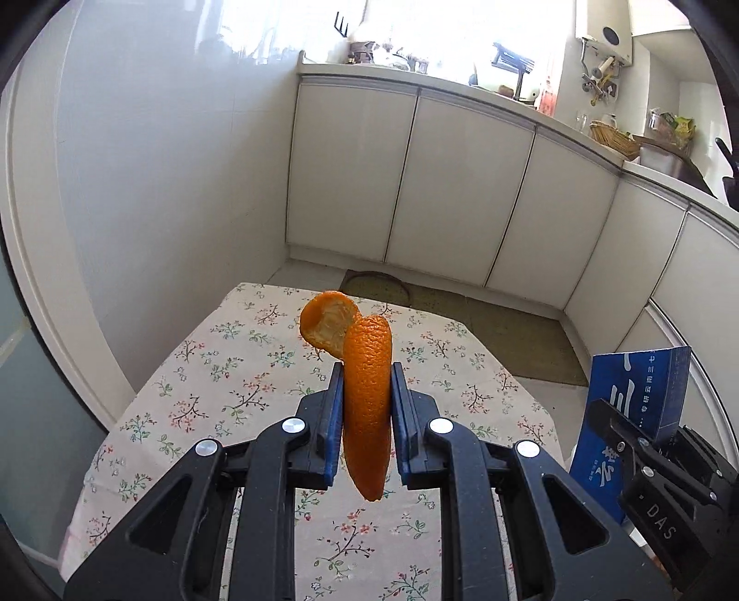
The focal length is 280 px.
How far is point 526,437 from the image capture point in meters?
0.338

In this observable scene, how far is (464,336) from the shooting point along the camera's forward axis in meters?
0.508

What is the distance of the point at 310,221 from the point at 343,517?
3.175ft

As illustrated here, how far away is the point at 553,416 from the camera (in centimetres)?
67.9

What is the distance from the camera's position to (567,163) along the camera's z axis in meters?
0.720

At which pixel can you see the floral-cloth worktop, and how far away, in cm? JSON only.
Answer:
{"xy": [194, 393], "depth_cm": 31.6}

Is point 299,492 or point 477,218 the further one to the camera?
point 477,218

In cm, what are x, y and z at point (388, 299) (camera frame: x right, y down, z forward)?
(6.8, -0.9, 102.7)

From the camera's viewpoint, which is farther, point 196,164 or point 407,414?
point 196,164

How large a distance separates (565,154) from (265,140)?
975 mm

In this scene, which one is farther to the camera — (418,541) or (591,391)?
(418,541)

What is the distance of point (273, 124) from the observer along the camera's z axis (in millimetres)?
702

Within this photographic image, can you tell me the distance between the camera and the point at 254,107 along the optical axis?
0.576m

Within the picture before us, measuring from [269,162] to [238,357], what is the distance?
65.4 cm

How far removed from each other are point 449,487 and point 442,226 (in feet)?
3.195

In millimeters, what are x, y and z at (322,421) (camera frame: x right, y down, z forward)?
(-15, 37, 83)

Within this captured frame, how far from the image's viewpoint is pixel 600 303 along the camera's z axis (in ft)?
2.575

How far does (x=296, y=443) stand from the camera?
0.242 ft
